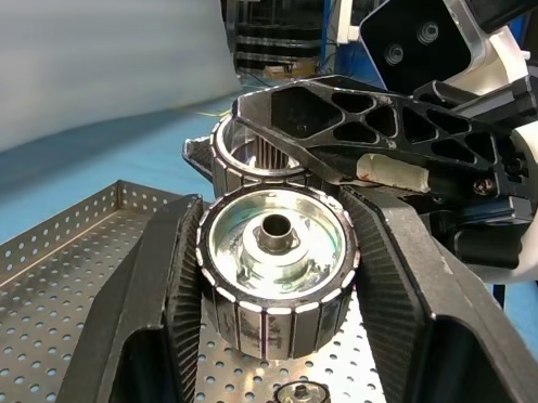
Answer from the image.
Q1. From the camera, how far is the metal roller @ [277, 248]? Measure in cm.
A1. 8.3

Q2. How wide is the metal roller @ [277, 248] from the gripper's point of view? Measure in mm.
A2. 28

